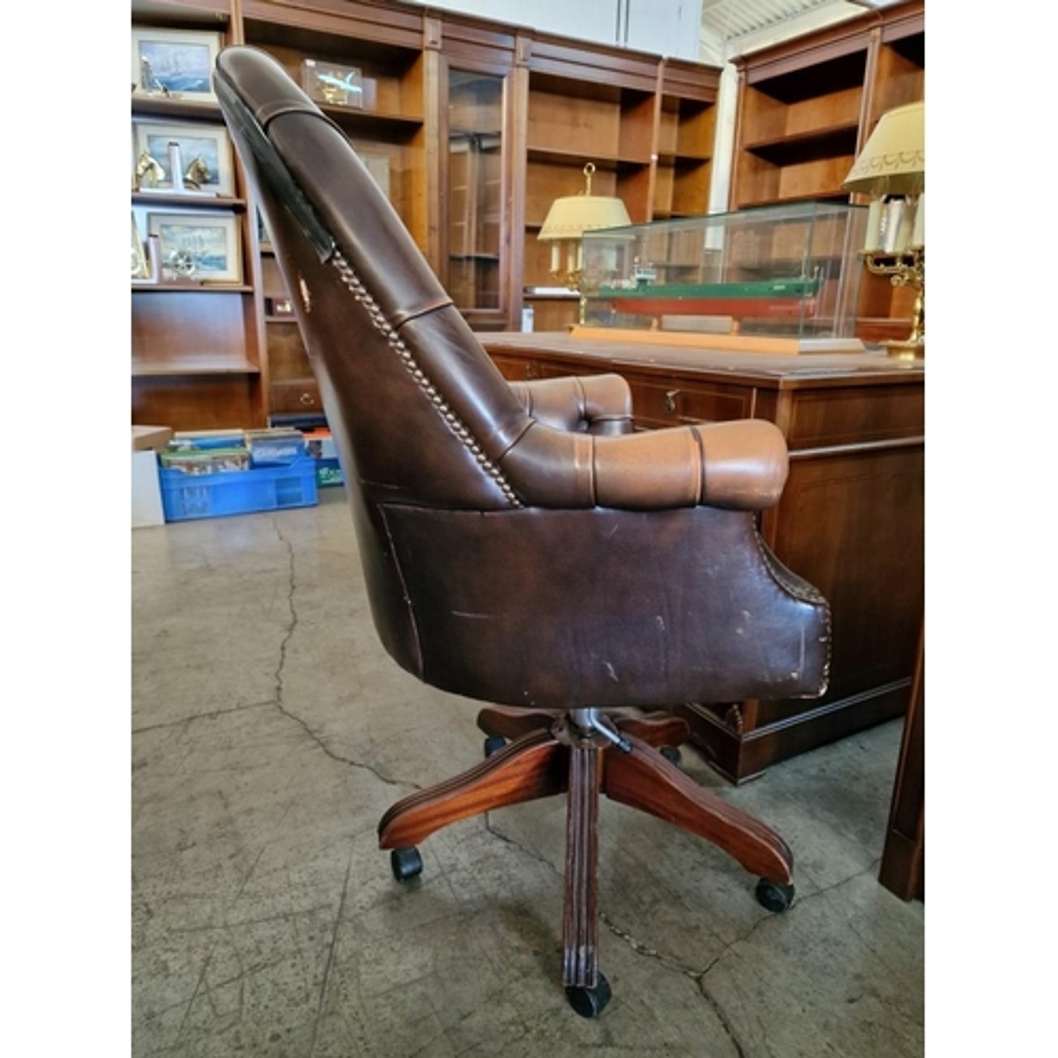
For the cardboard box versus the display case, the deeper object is the cardboard box.
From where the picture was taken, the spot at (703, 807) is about 1.60 metres away.
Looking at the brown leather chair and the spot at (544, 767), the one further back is the spot at (544, 767).
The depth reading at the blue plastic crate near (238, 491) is 3.58 metres.
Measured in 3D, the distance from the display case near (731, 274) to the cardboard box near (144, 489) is 2.17 metres.
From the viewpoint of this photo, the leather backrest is 1.22 metres away.
